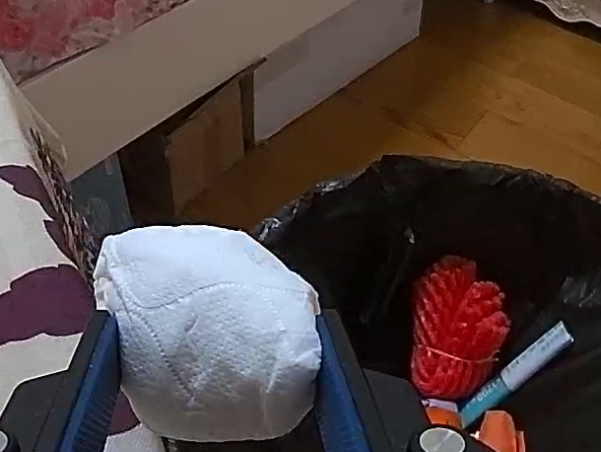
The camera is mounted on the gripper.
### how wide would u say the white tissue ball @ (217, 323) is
37 mm

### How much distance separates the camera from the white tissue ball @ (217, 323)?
108 mm

